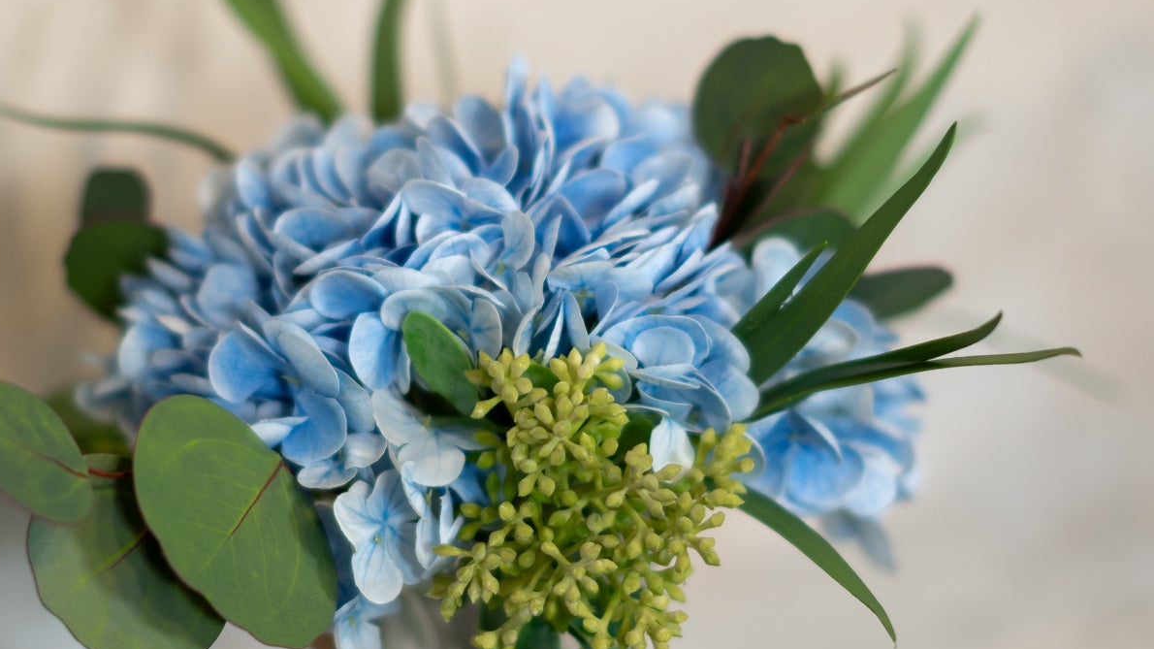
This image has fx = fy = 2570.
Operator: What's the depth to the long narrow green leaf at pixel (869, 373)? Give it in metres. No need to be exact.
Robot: Roughly 0.64 metres
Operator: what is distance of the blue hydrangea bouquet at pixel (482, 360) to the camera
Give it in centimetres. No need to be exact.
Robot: Roughly 61 centimetres
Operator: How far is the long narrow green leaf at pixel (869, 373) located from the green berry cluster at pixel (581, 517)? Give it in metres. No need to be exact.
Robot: Roughly 0.08 metres
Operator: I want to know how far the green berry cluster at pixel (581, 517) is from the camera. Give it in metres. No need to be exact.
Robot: Roughly 0.62 metres
